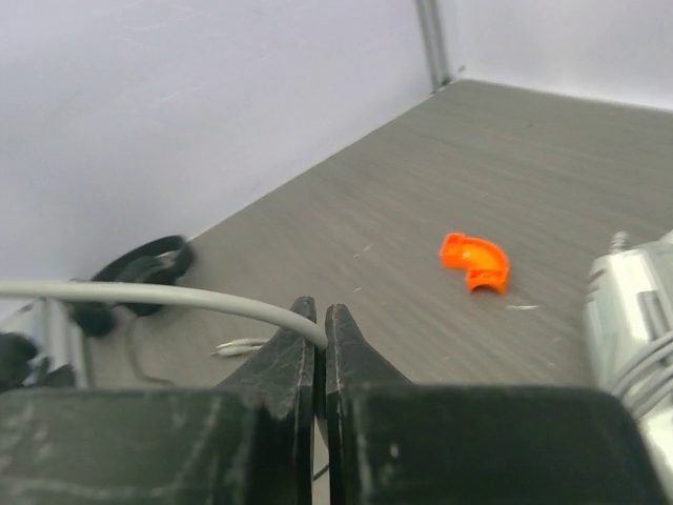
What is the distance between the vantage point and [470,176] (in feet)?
1.850

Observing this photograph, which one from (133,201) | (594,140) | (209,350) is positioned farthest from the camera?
(133,201)

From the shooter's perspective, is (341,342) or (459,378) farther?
(459,378)

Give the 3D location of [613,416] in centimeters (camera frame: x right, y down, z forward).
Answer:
(2.1, 1.2, 3.4)

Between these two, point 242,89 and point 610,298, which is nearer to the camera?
point 610,298

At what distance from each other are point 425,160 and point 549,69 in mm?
242

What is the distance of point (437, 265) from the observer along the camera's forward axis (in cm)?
46.2

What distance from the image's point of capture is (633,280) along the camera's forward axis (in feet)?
0.835

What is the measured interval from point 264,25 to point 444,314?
1.699 feet

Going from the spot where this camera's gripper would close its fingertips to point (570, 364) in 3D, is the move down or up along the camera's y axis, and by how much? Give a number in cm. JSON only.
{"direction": "down", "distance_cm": 6.3}

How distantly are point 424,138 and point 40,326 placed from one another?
606mm

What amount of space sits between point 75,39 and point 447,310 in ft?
1.845

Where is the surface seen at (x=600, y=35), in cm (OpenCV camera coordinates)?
(33.6, -27.6, 57.9)

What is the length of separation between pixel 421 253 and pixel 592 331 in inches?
8.90

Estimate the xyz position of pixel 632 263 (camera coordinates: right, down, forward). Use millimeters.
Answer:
(170, 6, 262)

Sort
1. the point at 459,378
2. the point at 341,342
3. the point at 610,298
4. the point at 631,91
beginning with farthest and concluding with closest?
1. the point at 631,91
2. the point at 459,378
3. the point at 610,298
4. the point at 341,342

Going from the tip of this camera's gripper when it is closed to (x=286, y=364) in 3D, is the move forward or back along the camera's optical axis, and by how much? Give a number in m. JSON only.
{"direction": "back", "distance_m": 0.058}

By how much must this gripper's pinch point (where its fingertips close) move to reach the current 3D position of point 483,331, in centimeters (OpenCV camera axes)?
(12.8, 4.7, 23.4)

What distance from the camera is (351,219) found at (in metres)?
0.575

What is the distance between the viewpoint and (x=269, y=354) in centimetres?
9.8

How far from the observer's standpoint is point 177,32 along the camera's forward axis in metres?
0.625

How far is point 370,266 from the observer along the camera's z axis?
1.618 ft

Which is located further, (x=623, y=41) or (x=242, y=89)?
(x=242, y=89)

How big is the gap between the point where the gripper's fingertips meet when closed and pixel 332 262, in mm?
372

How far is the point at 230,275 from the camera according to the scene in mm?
568

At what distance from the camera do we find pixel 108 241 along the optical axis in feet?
2.281

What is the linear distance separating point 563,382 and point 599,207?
0.685ft
